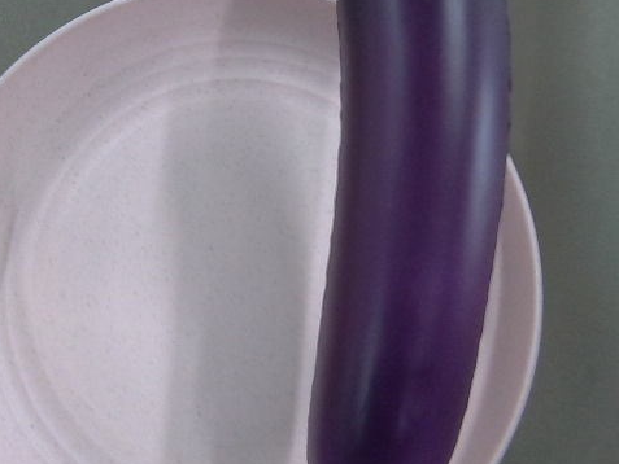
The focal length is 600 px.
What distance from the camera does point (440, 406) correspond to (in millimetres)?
119

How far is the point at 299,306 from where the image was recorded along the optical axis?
0.240 metres

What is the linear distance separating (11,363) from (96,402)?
0.036m

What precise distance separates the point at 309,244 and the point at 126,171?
82 millimetres

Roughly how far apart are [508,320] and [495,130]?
0.461ft

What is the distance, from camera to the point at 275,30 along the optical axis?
0.787ft

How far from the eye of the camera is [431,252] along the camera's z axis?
4.37 inches

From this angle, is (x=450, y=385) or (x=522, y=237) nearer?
(x=450, y=385)

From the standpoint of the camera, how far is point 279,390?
0.236 meters

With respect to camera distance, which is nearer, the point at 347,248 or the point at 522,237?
the point at 347,248

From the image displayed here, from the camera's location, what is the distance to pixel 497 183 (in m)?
0.113

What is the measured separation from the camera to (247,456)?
0.768ft

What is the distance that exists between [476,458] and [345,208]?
151 millimetres

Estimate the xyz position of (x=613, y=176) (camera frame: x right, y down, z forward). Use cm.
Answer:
(12.6, -2.3, 24.7)

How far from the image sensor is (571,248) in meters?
0.243

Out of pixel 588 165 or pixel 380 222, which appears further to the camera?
pixel 588 165

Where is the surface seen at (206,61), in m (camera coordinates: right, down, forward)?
(-0.042, -0.070, 0.246)

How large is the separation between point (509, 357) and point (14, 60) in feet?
0.803

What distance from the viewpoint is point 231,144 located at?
0.819ft

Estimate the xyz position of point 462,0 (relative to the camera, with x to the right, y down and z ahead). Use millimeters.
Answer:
(27, -41, 105)
